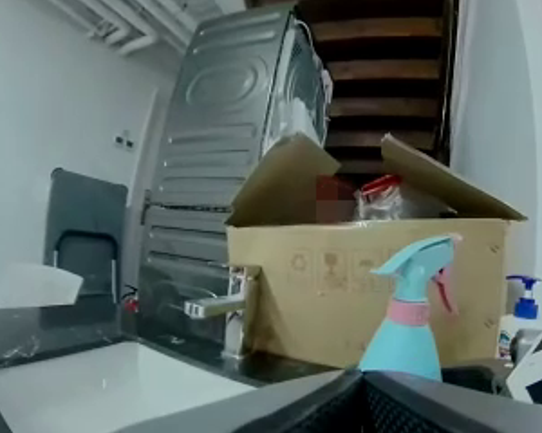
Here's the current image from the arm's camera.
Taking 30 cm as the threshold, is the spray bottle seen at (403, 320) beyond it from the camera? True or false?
false
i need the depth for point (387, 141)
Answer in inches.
15.2 in
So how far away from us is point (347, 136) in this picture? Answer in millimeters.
2094 mm
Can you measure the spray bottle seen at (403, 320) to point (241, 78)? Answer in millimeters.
1010 mm
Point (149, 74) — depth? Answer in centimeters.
253.5 cm
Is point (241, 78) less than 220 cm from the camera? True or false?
true
